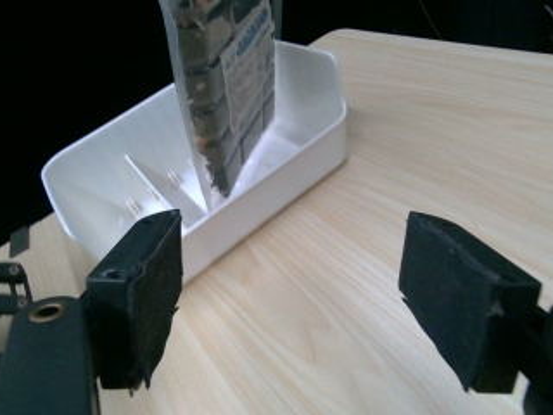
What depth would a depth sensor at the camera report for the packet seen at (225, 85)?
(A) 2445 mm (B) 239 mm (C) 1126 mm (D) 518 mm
(B) 239 mm
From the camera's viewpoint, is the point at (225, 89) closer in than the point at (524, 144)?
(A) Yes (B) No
(A) Yes
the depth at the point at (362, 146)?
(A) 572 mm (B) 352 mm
(B) 352 mm
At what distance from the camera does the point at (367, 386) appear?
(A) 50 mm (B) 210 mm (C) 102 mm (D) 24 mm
(B) 210 mm
